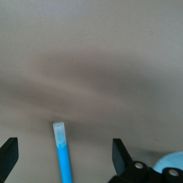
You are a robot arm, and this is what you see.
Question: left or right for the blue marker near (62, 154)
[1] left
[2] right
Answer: [1]

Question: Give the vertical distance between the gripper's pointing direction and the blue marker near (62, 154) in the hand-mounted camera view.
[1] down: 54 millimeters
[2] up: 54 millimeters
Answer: [1]

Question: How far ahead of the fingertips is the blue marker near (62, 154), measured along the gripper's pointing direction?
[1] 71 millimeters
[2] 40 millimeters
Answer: [1]

